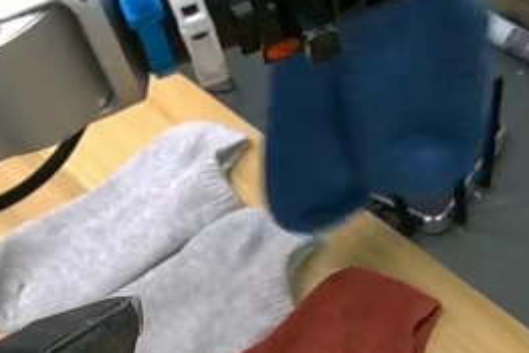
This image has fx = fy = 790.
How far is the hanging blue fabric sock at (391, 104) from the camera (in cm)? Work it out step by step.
Real size ≈ 10.7 cm
Edge pixels: (267, 129), (490, 85)
Size in the image = √((490 - 267)² + (129 - 85)²) = 227 px
Depth = focal length · real size / size in the image = 790 · 10.7 / 227 = 37.2 cm
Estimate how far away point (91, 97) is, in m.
0.265
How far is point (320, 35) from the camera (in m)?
0.262
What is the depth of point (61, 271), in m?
0.450
